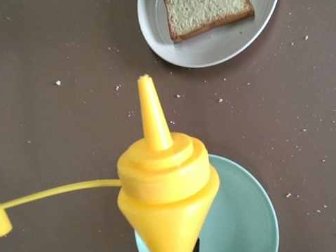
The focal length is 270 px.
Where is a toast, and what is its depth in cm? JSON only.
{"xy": [206, 8], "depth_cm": 34.8}
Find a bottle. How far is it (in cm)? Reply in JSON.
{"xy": [166, 189], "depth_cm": 10.0}
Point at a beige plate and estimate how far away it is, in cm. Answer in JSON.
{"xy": [209, 47], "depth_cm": 36.9}
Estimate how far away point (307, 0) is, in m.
0.331
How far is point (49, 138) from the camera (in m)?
0.473
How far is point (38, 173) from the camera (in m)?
0.481
